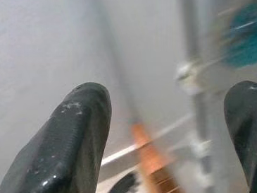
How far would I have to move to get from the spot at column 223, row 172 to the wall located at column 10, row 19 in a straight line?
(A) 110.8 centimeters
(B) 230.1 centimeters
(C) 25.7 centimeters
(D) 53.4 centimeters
(D)

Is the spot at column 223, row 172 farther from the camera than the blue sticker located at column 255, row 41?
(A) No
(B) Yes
(B)

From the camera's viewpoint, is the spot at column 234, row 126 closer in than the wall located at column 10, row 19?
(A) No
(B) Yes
(B)

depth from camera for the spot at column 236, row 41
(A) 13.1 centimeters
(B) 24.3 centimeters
(B)

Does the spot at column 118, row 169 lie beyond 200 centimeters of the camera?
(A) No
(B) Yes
(A)

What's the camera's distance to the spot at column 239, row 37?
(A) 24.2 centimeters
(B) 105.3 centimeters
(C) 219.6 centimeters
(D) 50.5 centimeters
(A)

